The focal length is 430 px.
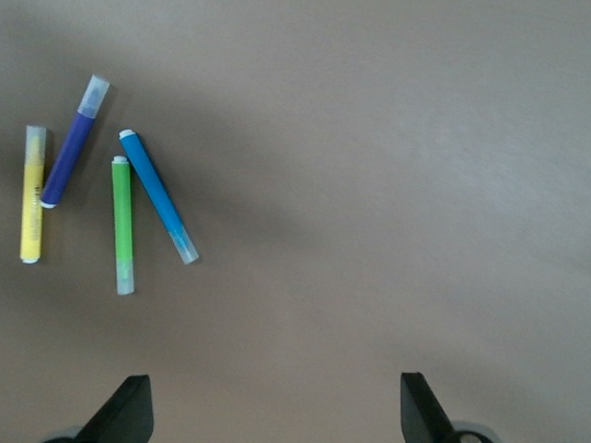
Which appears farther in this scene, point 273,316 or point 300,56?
point 273,316

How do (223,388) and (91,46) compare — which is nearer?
(91,46)

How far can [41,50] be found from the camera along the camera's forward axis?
370 mm

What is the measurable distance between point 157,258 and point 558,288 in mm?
375

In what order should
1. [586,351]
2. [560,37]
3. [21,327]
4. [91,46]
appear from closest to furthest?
1. [560,37]
2. [91,46]
3. [586,351]
4. [21,327]

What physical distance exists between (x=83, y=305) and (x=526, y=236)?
0.43 meters

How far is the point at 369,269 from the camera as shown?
1.280 ft

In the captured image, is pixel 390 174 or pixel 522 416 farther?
pixel 522 416

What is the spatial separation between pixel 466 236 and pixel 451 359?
0.12m

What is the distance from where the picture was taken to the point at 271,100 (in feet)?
1.19

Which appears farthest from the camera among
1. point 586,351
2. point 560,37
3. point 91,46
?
point 586,351

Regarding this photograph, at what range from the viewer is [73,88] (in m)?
0.37

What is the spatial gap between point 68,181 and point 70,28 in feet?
0.43

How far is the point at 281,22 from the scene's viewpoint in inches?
13.77

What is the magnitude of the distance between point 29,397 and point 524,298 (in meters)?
0.52

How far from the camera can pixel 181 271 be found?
40.5 cm

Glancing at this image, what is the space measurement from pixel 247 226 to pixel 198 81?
0.13 metres

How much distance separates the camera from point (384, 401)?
0.42 meters

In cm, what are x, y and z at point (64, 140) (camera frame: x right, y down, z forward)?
(-20.8, -7.3, 38.3)

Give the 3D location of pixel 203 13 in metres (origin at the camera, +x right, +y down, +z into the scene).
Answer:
(-0.076, -0.172, 0.353)

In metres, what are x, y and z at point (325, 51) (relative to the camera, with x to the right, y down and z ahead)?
(0.025, -0.141, 0.352)

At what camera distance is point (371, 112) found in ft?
1.18

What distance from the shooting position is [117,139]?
38.1 cm
